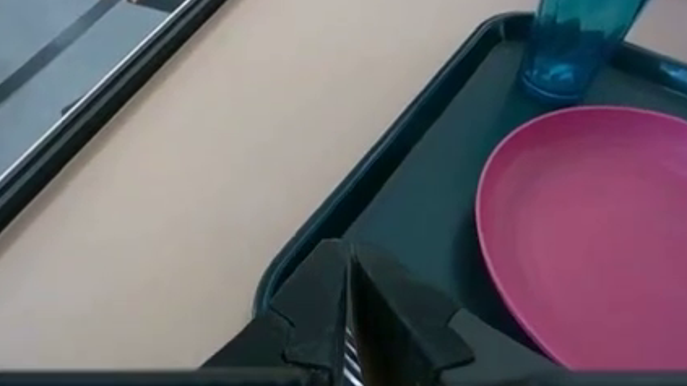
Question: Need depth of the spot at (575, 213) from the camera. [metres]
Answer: It's about 0.408 metres away.

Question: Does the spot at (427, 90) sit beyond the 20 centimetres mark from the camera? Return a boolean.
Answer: True

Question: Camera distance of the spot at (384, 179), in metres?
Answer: About 0.419 metres.

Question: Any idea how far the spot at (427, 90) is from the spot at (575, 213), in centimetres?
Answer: Roughly 15.4 centimetres in a straight line.

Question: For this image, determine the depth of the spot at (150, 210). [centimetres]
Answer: I'd say 39.8 centimetres.

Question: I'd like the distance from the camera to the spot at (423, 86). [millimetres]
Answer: The camera is 493 millimetres from the spot at (423, 86).

